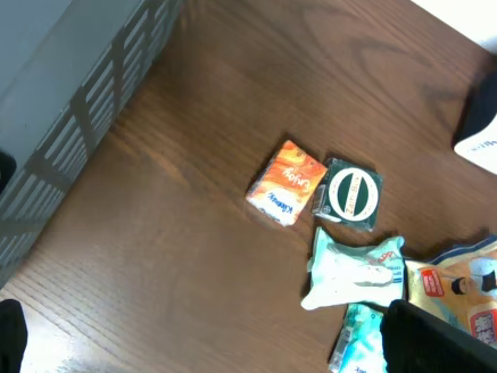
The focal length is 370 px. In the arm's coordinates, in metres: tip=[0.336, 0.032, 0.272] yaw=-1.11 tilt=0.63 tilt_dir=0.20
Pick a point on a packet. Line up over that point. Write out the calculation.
Packet: at (355, 272)
Going straight down, the gripper lands at: (145, 267)
Error right in the picture ≈ 0.204 m
Error up in the picture ≈ -0.002 m
Picture right, in the arm's axes = (cos(yaw), sin(yaw)) = (cos(-1.11), sin(-1.11)) = (0.445, -0.896)
Picture up, in the arm's axes = (-sin(yaw), cos(yaw)) = (0.896, 0.445)
Move = error right · picture right + error up · picture up = 0.204 · (0.445, -0.896) + (-0.002) · (0.896, 0.445) = (0.089, -0.184) m
Target = tip + move = (0.336, 0.032) + (0.089, -0.184) = (0.425, -0.152) m
Distance to move = √(0.089² + (-0.184)²) = 0.204 m
Already lined up (within 0.02 m)? 0.204 ≥ 0.02, so no
